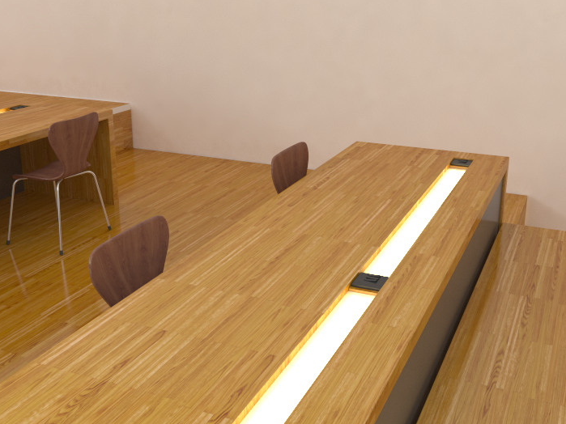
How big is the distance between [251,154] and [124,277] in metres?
3.45

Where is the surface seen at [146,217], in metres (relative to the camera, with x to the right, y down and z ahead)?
(-0.82, 0.03, 4.35)

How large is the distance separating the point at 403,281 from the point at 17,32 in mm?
5131

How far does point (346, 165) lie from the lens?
3208 mm

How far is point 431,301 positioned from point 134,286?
89cm

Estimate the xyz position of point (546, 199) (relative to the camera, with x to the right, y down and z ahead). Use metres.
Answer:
(1.76, -0.08, 4.74)

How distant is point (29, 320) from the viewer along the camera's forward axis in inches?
123

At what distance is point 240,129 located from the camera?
5.52m

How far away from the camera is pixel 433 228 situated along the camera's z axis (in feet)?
8.02

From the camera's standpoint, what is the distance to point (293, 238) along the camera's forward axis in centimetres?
236

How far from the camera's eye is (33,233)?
13.4ft

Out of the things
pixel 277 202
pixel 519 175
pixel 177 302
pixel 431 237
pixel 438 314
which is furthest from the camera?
pixel 519 175

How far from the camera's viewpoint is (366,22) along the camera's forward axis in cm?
487

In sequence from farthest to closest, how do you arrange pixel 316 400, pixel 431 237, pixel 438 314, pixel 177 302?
1. pixel 431 237
2. pixel 438 314
3. pixel 177 302
4. pixel 316 400

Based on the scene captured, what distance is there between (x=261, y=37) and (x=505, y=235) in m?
2.67

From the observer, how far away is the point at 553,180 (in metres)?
4.68

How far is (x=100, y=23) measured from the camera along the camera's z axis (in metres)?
5.74

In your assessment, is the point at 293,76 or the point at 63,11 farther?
the point at 63,11

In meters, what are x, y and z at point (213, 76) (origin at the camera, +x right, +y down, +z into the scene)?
(-0.53, -1.04, 5.48)

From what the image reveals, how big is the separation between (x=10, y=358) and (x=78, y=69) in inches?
144

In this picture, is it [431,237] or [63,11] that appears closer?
[431,237]

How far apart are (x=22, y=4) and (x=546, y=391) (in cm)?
540

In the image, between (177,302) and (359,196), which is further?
(359,196)
